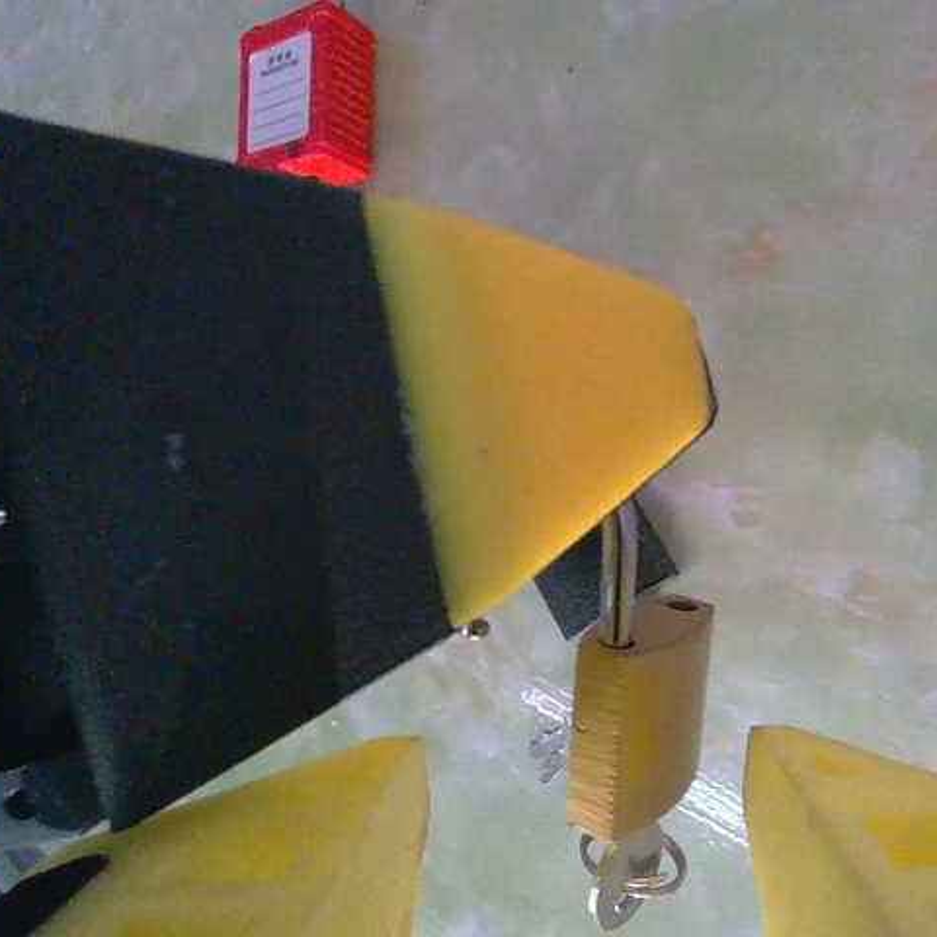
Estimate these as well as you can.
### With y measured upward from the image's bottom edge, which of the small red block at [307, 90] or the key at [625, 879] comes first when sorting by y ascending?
The key.

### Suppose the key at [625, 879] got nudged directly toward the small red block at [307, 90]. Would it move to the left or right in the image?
Left.

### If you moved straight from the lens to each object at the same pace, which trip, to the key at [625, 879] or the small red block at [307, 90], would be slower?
The small red block.

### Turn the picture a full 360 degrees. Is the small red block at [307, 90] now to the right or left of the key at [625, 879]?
Left.

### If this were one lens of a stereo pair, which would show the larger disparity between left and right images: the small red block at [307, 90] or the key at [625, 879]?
The key.

